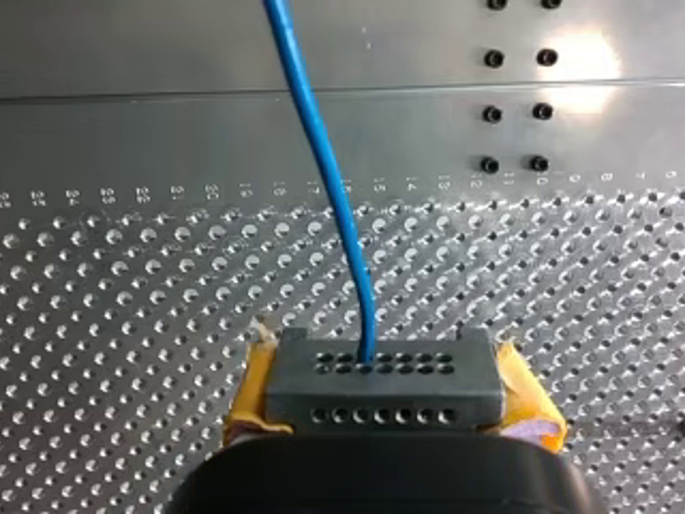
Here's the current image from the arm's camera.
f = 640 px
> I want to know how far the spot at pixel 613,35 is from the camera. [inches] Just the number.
14.4
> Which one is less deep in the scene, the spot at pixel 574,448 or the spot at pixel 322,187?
spot at pixel 322,187
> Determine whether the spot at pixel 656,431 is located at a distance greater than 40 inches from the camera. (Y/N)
N
